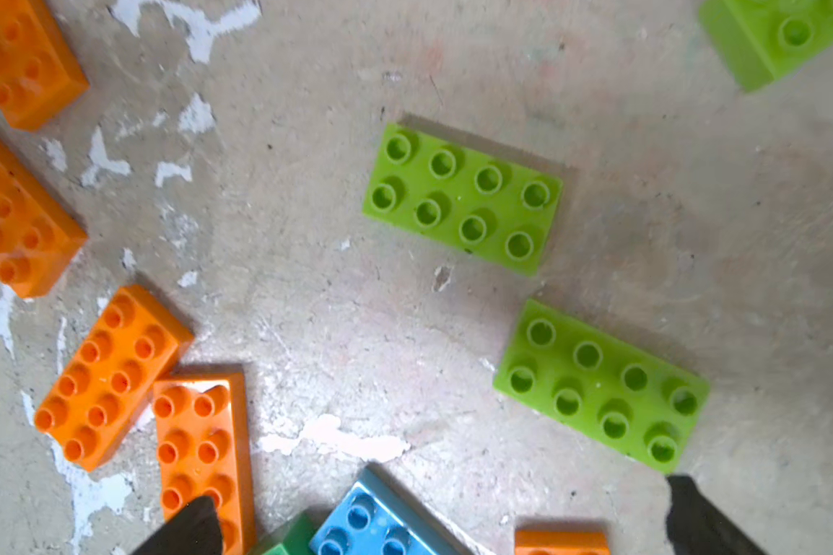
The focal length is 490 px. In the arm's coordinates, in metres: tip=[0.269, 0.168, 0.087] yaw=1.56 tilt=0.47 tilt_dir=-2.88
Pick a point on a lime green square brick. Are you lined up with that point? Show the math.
Lime green square brick: pixel (786, 1)
Going straight down, the gripper lands at: (475, 392)
Gap right in the picture: about 0.091 m
Gap up in the picture: about 0.117 m
Picture right, in the arm's axes = (cos(yaw), sin(yaw)) = (cos(1.56), sin(1.56)) = (0.011, 1.000)
Picture up, in the arm's axes = (-sin(yaw), cos(yaw)) = (-1.000, 0.011)
Move = gap right * picture right + gap up * picture up = 0.091 * (0.011, 1.000) + 0.117 * (-1.000, 0.011) = (-0.116, 0.092) m
New position = tip + move = (0.269, 0.168) + (-0.116, 0.092) = (0.153, 0.260) m
Length of the move = sqrt((-0.116)^2 + 0.092^2) = 0.148 m
Lined up (within 0.02 m)? 0.148 >= 0.02, so no
